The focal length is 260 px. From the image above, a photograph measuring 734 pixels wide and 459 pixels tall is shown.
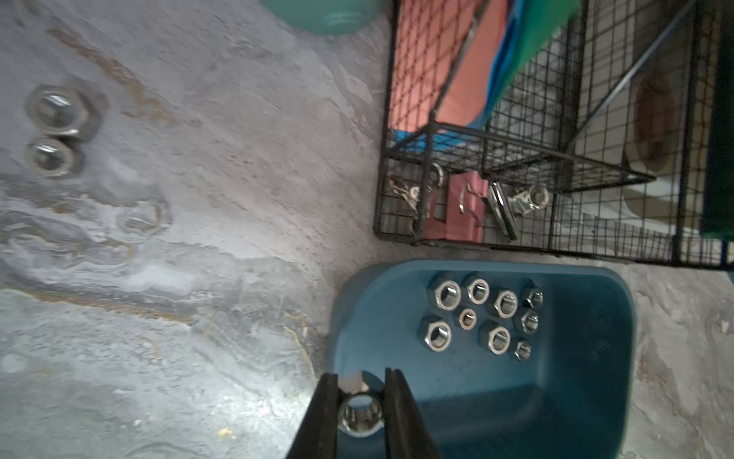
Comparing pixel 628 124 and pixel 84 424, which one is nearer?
pixel 84 424

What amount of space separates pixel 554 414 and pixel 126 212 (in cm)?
36.8

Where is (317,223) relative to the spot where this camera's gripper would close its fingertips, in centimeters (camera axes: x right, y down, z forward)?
(-3.1, -5.8, 9.1)

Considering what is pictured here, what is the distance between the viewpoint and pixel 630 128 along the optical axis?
197 millimetres

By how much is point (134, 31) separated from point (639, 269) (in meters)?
0.51

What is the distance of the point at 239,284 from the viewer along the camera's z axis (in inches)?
6.77

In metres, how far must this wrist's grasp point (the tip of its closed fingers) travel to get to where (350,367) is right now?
0.11

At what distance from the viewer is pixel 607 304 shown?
20.3cm

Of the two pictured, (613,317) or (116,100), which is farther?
(613,317)

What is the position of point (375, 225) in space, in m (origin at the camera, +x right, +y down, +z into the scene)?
(0.011, -0.007, 0.196)

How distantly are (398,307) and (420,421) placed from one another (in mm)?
136

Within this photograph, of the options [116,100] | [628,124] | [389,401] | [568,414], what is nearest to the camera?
[389,401]

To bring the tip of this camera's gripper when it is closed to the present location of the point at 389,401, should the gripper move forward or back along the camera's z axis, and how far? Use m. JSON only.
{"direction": "back", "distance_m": 0.020}

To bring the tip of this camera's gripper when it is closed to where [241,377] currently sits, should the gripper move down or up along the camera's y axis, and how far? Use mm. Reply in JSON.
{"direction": "down", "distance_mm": 40}

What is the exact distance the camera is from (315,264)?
18.7cm

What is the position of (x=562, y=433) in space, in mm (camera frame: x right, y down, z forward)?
(179, 164, 226)

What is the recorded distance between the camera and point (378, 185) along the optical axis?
0.645 feet

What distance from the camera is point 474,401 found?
0.23 metres

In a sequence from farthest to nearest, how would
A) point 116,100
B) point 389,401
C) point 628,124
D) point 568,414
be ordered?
point 568,414 → point 628,124 → point 116,100 → point 389,401

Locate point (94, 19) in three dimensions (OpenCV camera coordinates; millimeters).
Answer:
(-149, -113, 144)

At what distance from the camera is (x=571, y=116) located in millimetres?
248

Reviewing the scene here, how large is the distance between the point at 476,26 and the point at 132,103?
186 millimetres

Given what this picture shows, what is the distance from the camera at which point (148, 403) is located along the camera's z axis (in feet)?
0.52

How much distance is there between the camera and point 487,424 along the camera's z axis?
0.778 feet

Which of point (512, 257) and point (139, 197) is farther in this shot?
point (512, 257)

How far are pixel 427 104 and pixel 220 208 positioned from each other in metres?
0.14

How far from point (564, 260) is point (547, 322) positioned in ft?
0.21
